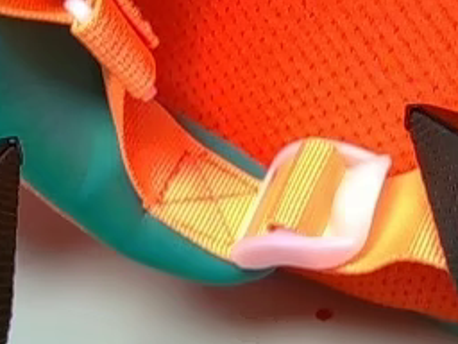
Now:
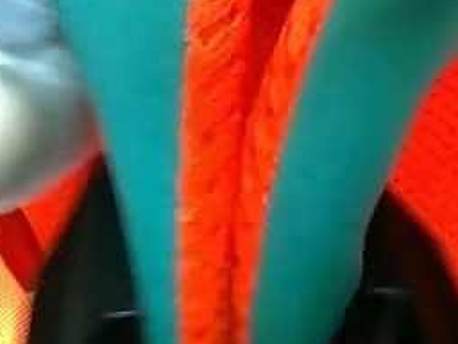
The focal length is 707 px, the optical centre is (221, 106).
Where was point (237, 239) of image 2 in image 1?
out of view
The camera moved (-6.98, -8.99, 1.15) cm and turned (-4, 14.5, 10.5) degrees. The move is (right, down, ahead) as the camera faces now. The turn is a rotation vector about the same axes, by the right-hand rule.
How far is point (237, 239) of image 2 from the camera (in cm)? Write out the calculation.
Match in image 1: out of view, so can't triangulate
Depth: about 8.2 cm
